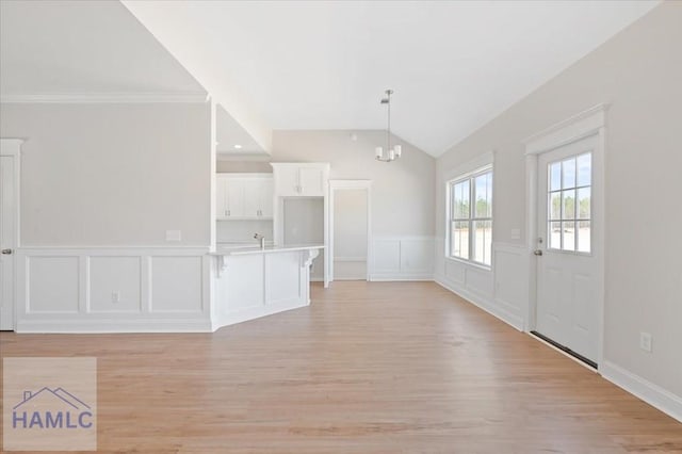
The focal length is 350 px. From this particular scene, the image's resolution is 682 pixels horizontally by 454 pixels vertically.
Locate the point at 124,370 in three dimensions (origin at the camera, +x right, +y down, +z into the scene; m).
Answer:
(-1.83, 1.21, 2.94)

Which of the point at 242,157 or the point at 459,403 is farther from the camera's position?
the point at 242,157

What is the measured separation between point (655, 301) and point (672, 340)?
9.9 inches

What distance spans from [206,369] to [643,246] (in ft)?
11.3

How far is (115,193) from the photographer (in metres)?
3.92

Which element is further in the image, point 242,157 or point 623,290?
point 242,157

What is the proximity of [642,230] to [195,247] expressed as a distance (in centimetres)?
405

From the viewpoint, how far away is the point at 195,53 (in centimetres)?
349

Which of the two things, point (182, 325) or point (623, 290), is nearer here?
point (623, 290)

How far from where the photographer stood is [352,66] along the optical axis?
4.14 m

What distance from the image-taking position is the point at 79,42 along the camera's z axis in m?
2.84

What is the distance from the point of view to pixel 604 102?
8.96ft

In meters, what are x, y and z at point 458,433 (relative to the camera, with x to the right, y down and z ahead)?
(0.70, 1.22, 2.06)

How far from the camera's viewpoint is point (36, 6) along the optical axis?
2.42 metres

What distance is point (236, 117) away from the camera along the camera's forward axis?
4949 mm

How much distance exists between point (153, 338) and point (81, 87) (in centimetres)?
279

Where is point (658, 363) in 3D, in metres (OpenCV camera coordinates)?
(2.08, 0.90, 2.28)

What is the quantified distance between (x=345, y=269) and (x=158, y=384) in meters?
5.99

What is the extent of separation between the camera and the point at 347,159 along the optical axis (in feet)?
24.4

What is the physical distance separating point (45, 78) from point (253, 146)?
3.37 metres

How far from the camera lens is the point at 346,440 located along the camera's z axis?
198 cm

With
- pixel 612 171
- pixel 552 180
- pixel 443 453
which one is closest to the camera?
pixel 443 453

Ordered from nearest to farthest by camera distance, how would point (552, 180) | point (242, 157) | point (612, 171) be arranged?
1. point (612, 171)
2. point (552, 180)
3. point (242, 157)
